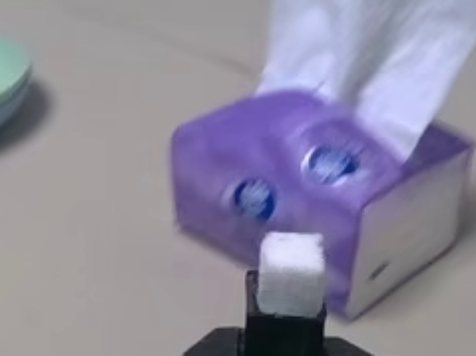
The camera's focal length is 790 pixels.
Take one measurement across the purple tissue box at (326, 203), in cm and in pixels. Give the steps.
True size ≈ 15.1 cm
Edges: (172, 166), (454, 235)
Size in the image = √((454 - 172)² + (235 - 166)²) = 290 px
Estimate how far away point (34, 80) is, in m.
0.621
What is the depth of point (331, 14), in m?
0.372
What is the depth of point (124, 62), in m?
0.645
